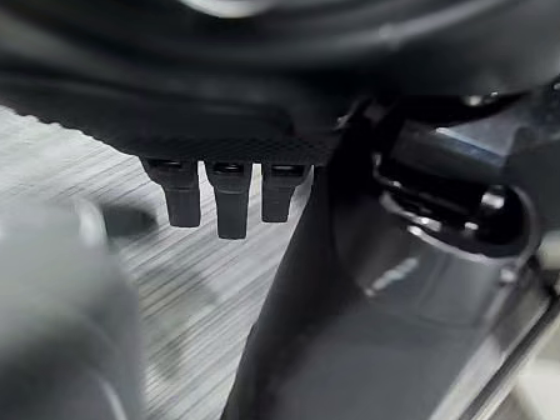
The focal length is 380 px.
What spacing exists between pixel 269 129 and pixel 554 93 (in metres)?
0.049

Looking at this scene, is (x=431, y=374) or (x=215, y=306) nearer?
(x=431, y=374)

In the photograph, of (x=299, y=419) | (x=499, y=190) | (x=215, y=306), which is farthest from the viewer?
(x=215, y=306)

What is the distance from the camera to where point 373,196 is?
0.240 feet

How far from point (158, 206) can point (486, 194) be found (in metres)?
0.634

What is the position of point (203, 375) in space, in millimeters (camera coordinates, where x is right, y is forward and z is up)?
(-121, 583, -261)

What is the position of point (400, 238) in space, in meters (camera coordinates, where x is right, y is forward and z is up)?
(0.023, 0.072, -0.005)

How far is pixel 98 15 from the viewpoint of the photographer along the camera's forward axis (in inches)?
2.00

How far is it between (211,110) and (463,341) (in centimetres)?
6.7

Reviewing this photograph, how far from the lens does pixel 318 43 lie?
0.175 feet

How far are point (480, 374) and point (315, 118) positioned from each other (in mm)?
773

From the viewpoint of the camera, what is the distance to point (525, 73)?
5.9cm

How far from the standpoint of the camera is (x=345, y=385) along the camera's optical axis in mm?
89

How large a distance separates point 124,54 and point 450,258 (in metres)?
0.064

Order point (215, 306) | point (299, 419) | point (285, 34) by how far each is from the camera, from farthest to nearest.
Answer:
point (215, 306) → point (299, 419) → point (285, 34)

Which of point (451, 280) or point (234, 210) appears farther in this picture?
point (234, 210)

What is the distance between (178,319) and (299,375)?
0.528 meters

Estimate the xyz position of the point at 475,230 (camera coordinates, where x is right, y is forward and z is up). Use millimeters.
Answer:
(38, 73, -4)

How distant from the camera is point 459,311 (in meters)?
0.075

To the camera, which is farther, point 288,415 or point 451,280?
point 288,415

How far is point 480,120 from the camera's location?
2.61 inches

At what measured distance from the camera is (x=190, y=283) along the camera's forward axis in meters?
0.597

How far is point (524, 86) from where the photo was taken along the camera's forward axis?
0.062m
